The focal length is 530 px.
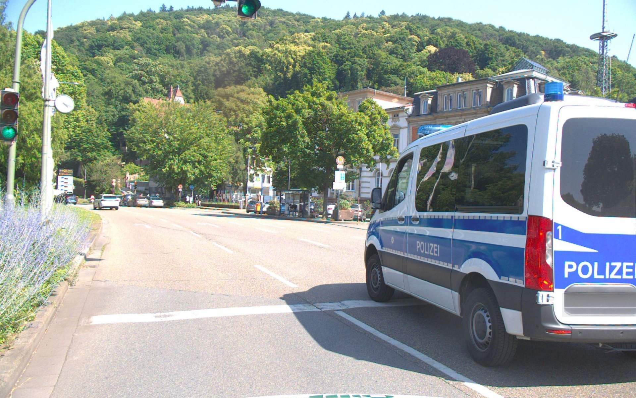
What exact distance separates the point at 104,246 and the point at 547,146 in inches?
592

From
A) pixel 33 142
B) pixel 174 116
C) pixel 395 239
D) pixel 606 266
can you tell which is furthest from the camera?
pixel 174 116

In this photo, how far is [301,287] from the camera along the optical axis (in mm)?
9322

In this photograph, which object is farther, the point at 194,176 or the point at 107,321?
the point at 194,176

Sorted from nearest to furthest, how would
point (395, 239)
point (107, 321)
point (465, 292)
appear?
point (465, 292) < point (107, 321) < point (395, 239)

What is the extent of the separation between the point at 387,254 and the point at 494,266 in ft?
9.50

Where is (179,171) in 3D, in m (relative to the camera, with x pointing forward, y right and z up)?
(71.49, -19.27, 3.09)

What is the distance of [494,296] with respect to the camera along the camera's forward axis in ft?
16.1

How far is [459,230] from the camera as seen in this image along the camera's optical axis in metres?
5.60

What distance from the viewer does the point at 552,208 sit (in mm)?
4201

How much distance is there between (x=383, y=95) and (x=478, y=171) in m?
62.7

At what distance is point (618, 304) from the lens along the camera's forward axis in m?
4.21

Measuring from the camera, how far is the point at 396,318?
6923 millimetres

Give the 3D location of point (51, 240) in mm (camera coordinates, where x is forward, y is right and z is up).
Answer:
(6556, -3333, -527)

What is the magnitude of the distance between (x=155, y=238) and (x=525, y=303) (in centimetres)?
1722

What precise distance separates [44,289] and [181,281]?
3995mm

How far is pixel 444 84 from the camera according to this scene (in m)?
66.6

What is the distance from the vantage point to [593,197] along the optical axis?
485 centimetres

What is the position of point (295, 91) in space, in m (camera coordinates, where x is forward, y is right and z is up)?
(40.57, -2.09, 7.53)

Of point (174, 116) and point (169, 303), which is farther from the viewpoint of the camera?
point (174, 116)

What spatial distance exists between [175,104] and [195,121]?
142 inches

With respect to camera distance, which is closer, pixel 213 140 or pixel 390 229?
pixel 390 229

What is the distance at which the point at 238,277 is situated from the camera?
10.4 metres
